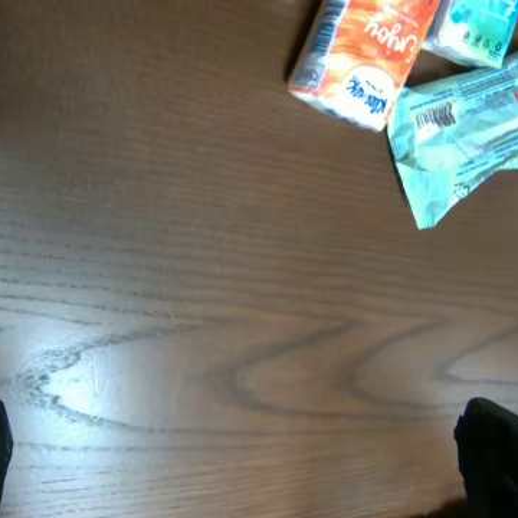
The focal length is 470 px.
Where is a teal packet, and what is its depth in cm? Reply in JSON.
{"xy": [474, 127], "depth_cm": 26.4}
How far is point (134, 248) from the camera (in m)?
0.241
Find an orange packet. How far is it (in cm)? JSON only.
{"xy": [356, 62], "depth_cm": 22.0}
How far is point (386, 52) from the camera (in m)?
0.224
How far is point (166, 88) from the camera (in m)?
0.221
